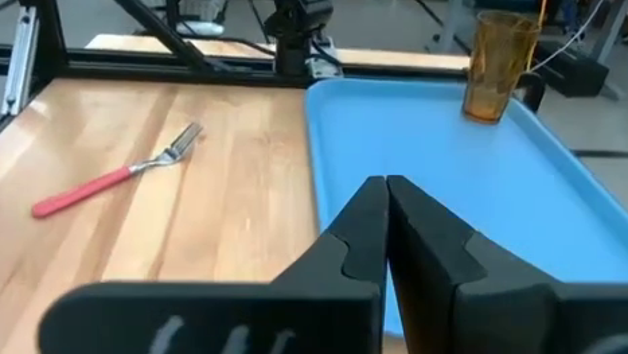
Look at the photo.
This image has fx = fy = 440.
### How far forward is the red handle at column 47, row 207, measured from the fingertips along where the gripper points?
26.5 cm.

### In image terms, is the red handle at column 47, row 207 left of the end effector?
Yep.

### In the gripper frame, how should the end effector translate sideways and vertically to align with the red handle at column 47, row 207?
Left by 29.5 cm; down by 17.3 cm.

